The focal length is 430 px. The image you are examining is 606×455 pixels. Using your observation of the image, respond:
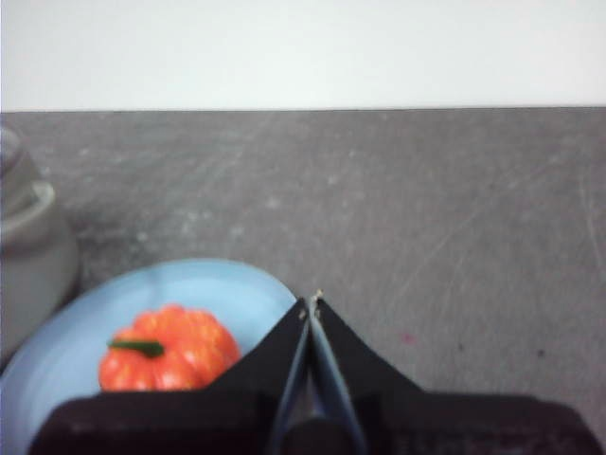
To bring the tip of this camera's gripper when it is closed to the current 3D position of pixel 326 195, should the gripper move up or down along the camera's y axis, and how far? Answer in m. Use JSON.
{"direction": "up", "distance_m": 0.062}

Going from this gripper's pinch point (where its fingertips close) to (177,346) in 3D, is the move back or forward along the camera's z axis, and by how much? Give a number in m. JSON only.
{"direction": "forward", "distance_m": 0.114}

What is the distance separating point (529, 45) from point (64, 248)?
681 mm

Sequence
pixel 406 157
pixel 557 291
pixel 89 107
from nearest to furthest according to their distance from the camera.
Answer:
pixel 557 291, pixel 406 157, pixel 89 107

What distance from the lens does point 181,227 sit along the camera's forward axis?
0.462 meters

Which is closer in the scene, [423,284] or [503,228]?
[423,284]

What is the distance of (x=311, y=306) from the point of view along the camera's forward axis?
0.123 metres

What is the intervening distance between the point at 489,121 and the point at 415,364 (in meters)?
0.483

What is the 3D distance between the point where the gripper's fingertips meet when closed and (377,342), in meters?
0.195

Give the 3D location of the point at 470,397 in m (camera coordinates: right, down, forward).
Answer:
(0.021, 0.023, 0.057)

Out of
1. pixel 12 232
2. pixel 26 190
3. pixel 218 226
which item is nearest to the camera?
pixel 12 232

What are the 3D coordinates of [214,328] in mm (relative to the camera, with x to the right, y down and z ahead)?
(-59, 63, 261)

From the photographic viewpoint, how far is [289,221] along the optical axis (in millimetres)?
459

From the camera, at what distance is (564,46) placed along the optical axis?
2.119 feet

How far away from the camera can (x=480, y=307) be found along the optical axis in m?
0.334

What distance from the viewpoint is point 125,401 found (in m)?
0.055

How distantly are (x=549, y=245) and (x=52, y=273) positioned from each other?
1.360 feet

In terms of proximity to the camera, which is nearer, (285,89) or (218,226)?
(218,226)

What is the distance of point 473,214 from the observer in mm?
442

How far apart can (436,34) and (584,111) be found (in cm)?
25.7

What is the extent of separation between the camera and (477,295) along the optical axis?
1.133 ft

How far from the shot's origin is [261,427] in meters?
0.061

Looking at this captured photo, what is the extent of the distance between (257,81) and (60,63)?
1.272 feet

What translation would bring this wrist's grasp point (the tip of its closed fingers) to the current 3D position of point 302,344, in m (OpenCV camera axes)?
(-0.002, 0.003, -0.031)

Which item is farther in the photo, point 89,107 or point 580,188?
point 89,107

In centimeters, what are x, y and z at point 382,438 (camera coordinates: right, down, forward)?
(0.9, 2.8, 5.6)

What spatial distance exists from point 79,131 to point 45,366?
22.19 inches
